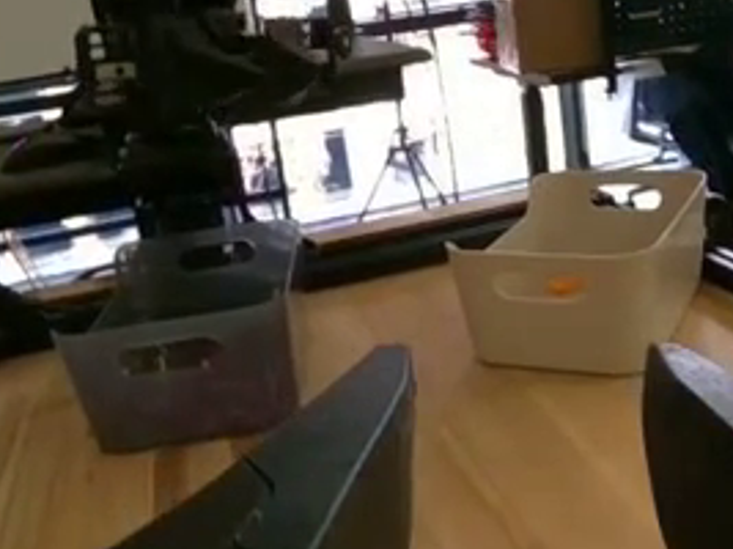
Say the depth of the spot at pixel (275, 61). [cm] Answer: 58.4
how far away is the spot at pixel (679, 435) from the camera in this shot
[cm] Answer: 8.9
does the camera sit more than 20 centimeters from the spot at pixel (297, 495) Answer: No.
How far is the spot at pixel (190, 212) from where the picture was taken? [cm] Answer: 73.3
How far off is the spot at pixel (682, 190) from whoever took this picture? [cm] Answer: 65.4
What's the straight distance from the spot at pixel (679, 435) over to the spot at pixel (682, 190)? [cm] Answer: 60.8
